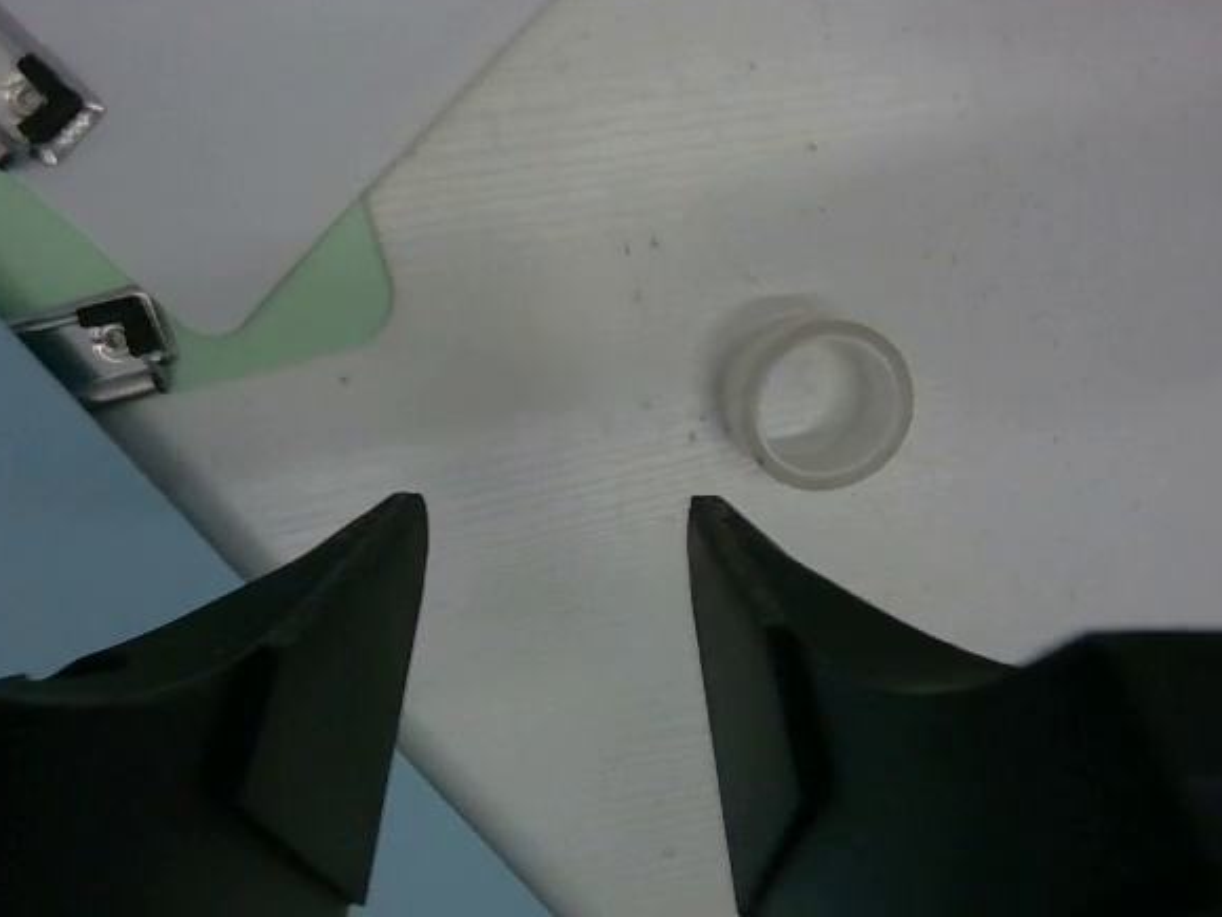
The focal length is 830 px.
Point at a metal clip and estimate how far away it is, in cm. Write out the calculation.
Location: (110, 348)
Edges: (47, 367), (168, 333)
Span in the image = sqrt((168 - 47)**2 + (367 - 333)**2) = 126 px
True span ~ 3.3 cm
Depth = focal length * true span / span in the image = 830 * 3.3 / 126 = 21.7 cm
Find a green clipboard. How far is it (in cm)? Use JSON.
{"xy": [3, 241], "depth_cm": 21.1}
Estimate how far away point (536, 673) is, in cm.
25.6
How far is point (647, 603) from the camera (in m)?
0.256
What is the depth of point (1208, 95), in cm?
24.3
